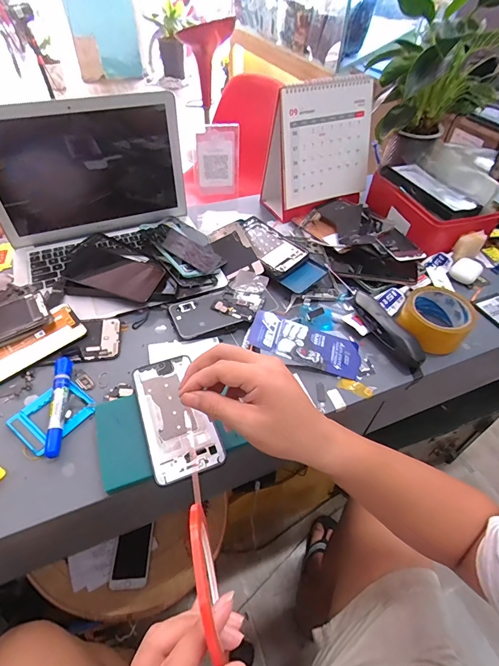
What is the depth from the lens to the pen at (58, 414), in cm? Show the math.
Edge pixels: (64, 357), (51, 459)
Real size across the view ≈ 12.5 cm
Apparent size = sqrt((64 - 51)^2 + (459 - 357)^2) = 103 px
Focal length ≈ 360 px
Depth = focal length * real size / apparent size = 360 * 12.5 / 103 = 43.7 cm
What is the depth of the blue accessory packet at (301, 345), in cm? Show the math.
Edge pixels: (249, 327), (360, 366)
Real size across the view ≈ 16.9 cm
Apparent size = sqrt((360 - 249)^2 + (366 - 327)^2) = 118 px
Depth = focal length * real size / apparent size = 360 * 16.9 / 118 = 51.6 cm
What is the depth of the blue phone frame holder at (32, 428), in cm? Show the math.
Edge pixels: (21, 442), (84, 390)
Real size across the view ≈ 9.9 cm
Apparent size = sqrt((84 - 21)^2 + (442 - 390)^2) = 82 px
Depth = focal length * real size / apparent size = 360 * 9.9 / 82 = 43.5 cm
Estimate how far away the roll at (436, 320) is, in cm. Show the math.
Edge pixels: (407, 295), (464, 339)
Real size across the view ≈ 10.7 cm
Apparent size = sqrt((464 - 407)^2 + (339 - 295)^2) = 72 px
Depth = focal length * real size / apparent size = 360 * 10.7 / 72 = 53.5 cm
